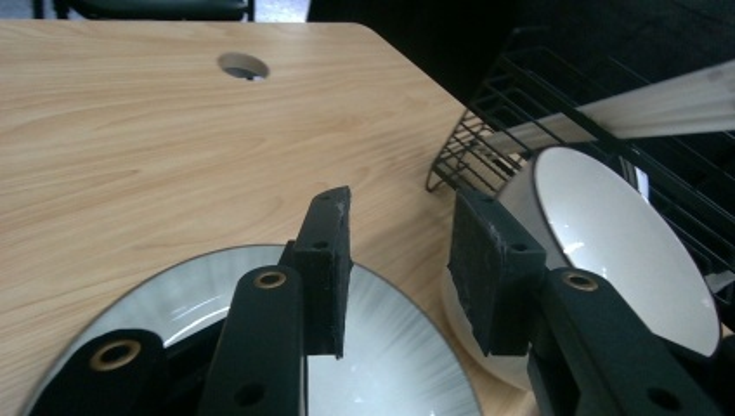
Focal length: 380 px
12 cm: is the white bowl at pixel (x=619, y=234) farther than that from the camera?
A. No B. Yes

B

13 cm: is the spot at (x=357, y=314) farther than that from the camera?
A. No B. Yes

B

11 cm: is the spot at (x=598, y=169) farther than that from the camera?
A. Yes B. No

A

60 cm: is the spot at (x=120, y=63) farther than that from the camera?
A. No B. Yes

A

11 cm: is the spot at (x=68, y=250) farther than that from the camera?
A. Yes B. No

A

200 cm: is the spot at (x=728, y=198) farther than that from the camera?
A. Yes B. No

B

